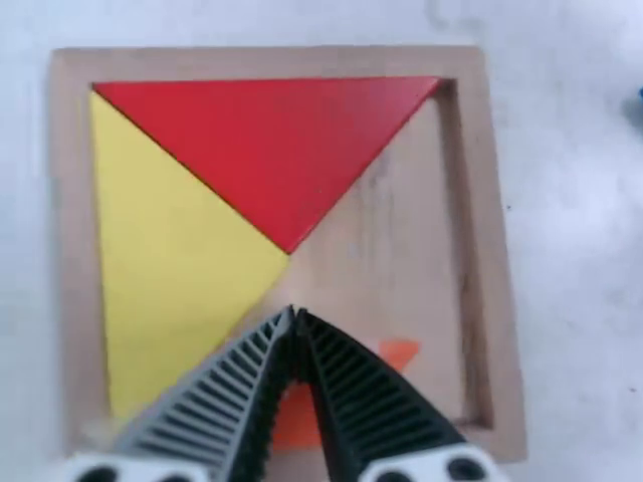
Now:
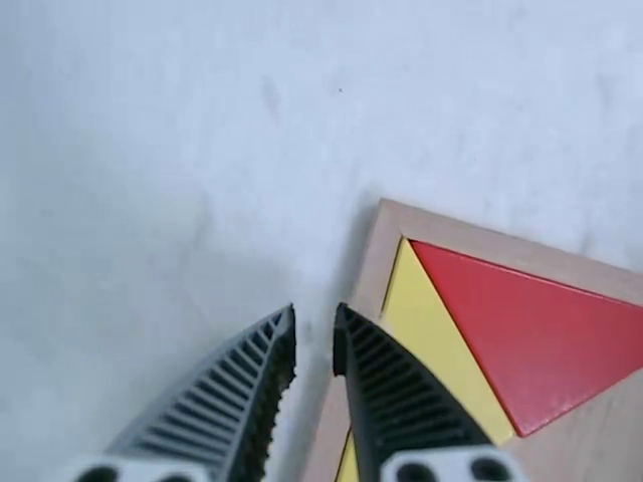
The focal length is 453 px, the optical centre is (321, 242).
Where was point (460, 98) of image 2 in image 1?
out of view
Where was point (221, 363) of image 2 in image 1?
on the gripper
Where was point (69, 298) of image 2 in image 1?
out of view
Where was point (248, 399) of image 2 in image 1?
on the gripper
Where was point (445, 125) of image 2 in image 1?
out of view
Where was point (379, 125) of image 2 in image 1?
out of view
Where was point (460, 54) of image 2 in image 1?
out of view
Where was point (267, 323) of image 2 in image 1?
on the gripper
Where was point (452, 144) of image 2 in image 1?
out of view
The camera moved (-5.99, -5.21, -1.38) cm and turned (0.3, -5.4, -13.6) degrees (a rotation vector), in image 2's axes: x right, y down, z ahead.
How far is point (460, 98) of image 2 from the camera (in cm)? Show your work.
In image 1: out of view, so can't triangulate
Depth ≈ 15.3 cm
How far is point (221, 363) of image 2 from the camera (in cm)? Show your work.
In image 1: it moves with the camera, so can't triangulate
Depth ≈ 10.2 cm
